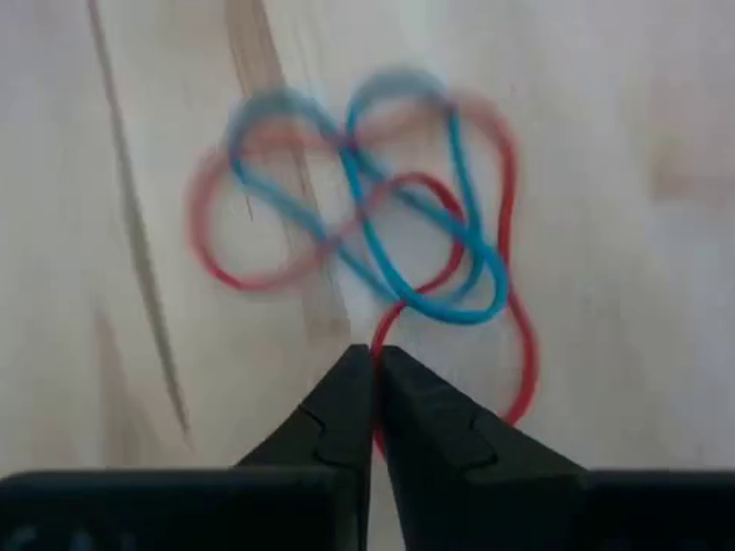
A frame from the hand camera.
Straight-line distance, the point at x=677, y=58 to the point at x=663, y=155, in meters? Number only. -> 0.030
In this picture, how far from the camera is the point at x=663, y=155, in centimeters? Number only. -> 14.0
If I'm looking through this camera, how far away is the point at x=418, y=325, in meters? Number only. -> 0.122
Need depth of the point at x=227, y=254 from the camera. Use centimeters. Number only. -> 11.9
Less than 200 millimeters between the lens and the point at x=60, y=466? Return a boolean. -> True
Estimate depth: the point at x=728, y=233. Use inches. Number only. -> 5.5
